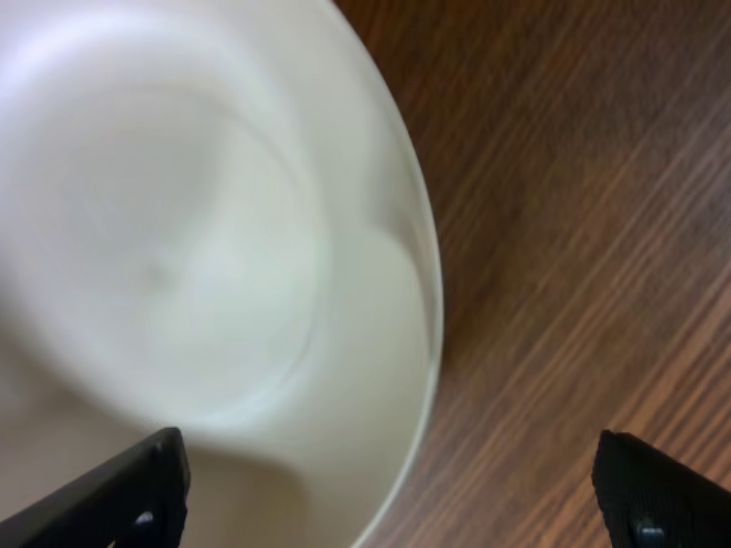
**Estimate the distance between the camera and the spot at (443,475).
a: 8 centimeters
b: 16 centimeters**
b: 16 centimeters

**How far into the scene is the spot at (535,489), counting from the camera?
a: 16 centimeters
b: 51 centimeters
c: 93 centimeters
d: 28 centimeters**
a: 16 centimeters

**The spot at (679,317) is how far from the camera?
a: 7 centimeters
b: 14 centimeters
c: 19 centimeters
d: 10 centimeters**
b: 14 centimeters

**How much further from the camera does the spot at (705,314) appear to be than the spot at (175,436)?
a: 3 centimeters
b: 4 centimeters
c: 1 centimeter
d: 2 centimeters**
b: 4 centimeters

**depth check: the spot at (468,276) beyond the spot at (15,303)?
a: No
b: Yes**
a: No

